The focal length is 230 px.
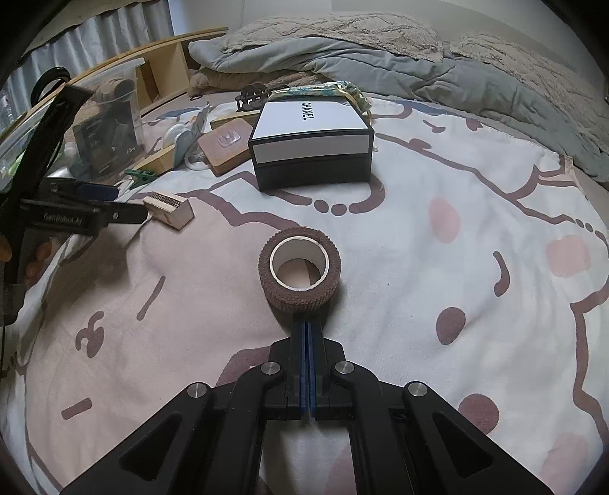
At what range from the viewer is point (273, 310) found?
0.377ft

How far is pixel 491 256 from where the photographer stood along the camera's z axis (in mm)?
120

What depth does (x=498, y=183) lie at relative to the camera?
0.539 feet

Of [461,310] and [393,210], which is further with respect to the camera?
[393,210]

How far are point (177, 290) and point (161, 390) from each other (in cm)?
6.1

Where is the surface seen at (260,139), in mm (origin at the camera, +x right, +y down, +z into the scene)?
(-34, -90, 153)

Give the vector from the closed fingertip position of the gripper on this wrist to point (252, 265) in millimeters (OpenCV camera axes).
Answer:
(-32, -35, 4)

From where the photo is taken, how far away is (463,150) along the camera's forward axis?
0.648 ft

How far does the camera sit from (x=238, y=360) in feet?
0.324

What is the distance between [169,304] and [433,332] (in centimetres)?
14.4

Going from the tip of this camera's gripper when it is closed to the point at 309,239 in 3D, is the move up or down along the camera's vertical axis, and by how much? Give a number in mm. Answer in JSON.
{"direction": "up", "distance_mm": 48}

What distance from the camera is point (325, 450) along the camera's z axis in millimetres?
71

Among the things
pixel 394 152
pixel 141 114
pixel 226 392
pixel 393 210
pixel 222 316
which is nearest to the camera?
pixel 226 392

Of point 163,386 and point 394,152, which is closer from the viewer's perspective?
point 163,386

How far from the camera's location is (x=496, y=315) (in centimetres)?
9.6

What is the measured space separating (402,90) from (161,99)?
3.181ft

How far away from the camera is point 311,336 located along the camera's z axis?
0.095 m

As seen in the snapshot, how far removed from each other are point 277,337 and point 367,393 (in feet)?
0.175

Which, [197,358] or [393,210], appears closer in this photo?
[197,358]

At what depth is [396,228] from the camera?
5.65 inches

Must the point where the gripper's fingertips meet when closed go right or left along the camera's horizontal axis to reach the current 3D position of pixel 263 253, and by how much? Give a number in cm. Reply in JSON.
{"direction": "left", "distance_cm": 2.2}

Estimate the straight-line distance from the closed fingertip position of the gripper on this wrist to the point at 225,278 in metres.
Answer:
0.055

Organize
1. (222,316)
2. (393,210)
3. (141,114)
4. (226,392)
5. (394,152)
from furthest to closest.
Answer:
(141,114) → (394,152) → (393,210) → (222,316) → (226,392)

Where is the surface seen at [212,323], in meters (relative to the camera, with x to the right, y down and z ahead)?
(-0.048, 0.031, 0.111)

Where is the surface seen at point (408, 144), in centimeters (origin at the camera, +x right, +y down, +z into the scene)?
(10.9, -12.7, 21.4)

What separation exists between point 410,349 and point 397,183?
0.134 meters

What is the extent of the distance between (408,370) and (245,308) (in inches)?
3.33
